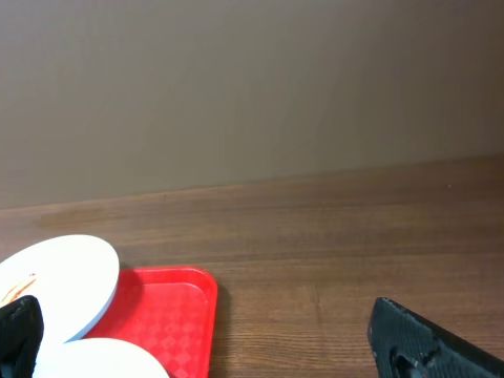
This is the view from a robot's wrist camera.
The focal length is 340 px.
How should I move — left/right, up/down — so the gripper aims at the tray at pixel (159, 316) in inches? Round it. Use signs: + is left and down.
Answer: [2, 8]
